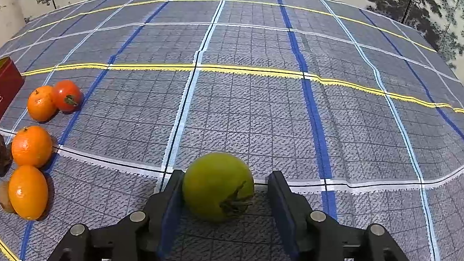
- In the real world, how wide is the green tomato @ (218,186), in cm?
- 3.8 centimeters
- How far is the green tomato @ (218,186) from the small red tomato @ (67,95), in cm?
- 15.9 centimeters
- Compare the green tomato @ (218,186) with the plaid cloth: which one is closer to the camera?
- the green tomato
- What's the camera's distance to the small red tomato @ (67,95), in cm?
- 15.0 centimeters
